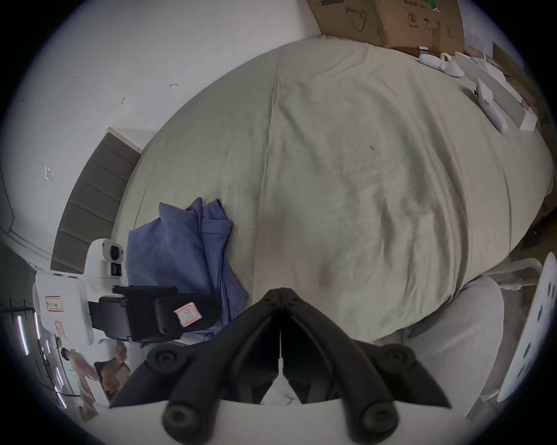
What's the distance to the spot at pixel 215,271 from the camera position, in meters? 0.176 meters
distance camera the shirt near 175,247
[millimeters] 187 millimeters
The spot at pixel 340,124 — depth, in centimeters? 18.9 centimeters
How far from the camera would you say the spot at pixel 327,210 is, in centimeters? 16.0 centimeters
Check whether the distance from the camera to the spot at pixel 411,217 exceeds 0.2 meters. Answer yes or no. no
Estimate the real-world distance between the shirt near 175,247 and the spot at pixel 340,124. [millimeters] 276 millimeters
